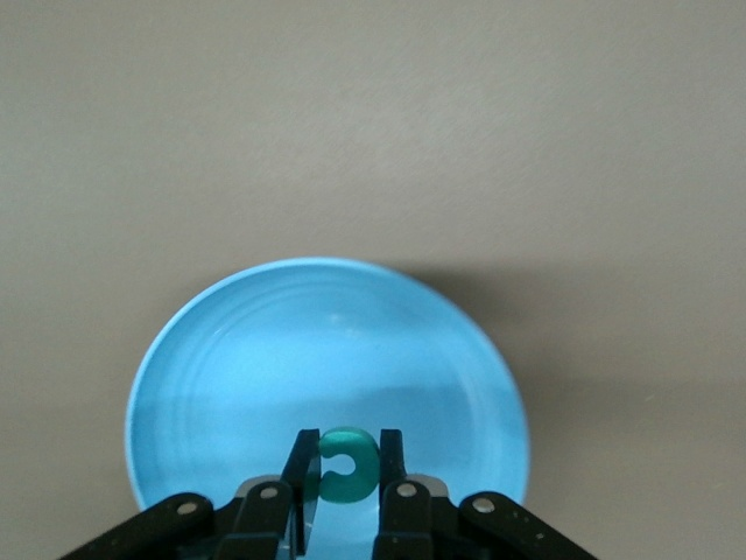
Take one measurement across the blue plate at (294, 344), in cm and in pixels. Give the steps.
Physical span ~ 18.0 cm
Edges: (134, 384), (511, 378)
Span in the image = sqrt((511 - 134)**2 + (384 - 378)**2) = 377 px
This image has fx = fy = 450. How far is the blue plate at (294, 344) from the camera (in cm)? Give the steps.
Depth = focal length * physical span / span in the image = 450 * 18.0 / 377 = 21.5 cm
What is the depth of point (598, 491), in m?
0.242
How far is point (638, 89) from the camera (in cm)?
20.9
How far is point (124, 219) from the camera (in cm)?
23.1
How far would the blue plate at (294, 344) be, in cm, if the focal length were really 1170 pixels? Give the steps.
Depth = focal length * physical span / span in the image = 1170 * 18.0 / 377 = 55.9 cm
